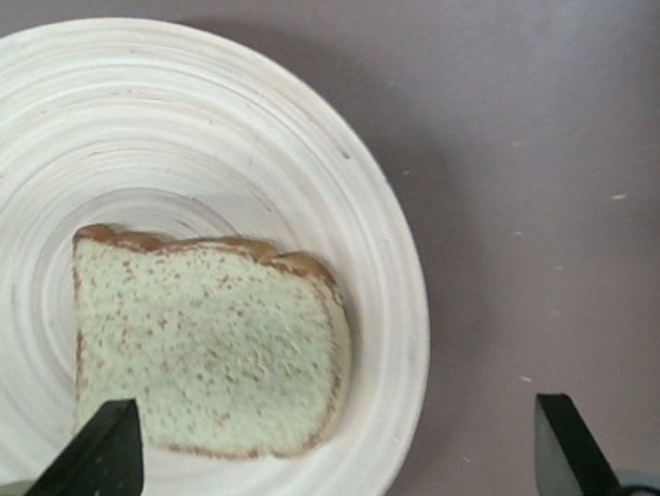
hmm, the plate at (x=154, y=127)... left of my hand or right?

left

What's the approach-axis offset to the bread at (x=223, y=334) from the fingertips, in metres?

That'd be 0.171 metres.

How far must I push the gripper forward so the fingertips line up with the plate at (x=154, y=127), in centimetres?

Roughly 18.3 centimetres ahead of the tips.

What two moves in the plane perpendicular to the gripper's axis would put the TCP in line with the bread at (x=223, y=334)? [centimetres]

Move the gripper 6.8 centimetres left and 4.6 centimetres down.

